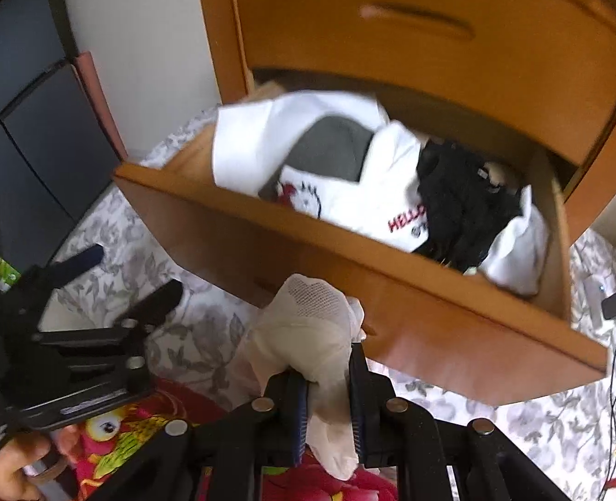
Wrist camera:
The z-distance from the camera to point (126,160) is 147 cm.
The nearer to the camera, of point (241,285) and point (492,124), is point (241,285).
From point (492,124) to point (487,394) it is 32 cm.
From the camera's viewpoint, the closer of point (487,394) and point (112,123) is point (487,394).
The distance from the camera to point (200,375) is 35 cm.
